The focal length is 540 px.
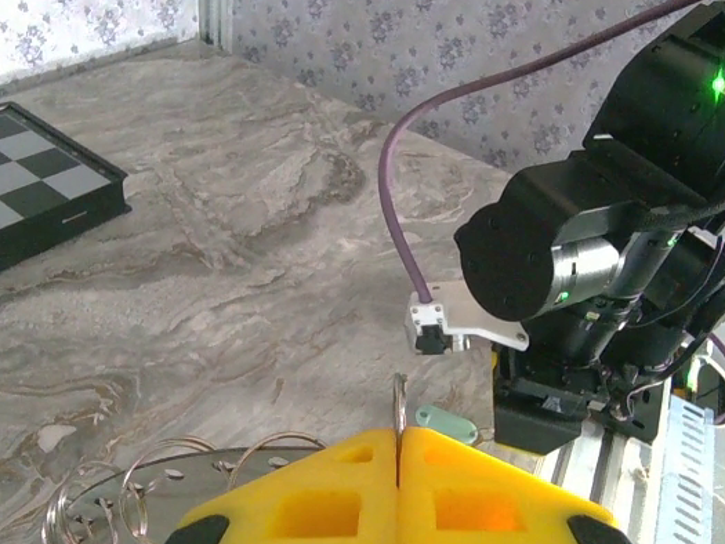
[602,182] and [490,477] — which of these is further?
[602,182]

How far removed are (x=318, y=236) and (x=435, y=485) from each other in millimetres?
495

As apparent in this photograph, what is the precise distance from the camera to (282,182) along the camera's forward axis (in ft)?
2.03

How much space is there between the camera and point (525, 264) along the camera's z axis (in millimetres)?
238

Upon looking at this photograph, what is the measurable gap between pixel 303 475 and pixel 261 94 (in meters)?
0.76

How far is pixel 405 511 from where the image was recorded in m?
0.07

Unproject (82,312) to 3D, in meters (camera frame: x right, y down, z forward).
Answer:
(-0.222, 0.032, 0.438)

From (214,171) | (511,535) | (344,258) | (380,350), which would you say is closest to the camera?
(511,535)

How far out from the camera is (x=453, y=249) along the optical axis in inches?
22.97

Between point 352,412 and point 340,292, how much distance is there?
12.7 centimetres

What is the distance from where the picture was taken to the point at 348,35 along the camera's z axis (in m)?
0.83

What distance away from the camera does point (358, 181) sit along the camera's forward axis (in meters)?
0.65

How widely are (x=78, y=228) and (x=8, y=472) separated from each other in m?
0.23

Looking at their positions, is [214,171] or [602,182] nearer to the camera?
[602,182]

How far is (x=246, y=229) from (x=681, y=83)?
1.339ft

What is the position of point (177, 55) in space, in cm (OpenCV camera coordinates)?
(-28.0, -32.8, 82.2)

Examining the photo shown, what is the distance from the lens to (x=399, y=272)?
53.9cm

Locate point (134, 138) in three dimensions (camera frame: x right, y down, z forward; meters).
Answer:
(-0.263, -0.154, 0.633)

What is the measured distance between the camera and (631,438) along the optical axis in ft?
1.43

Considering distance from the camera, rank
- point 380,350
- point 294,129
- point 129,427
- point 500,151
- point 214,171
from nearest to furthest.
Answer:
point 129,427, point 380,350, point 214,171, point 294,129, point 500,151

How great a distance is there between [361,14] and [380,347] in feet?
1.86

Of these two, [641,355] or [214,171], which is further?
[214,171]

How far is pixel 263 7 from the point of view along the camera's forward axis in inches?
34.80
